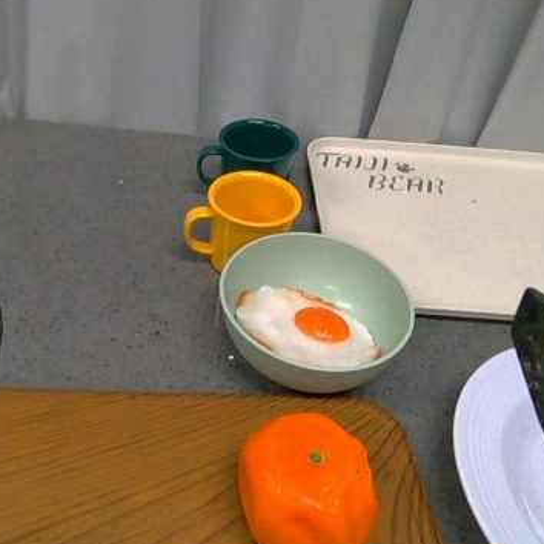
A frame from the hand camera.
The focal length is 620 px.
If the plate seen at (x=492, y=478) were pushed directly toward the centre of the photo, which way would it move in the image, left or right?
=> Left.
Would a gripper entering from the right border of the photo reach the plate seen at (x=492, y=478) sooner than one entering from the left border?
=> Yes.
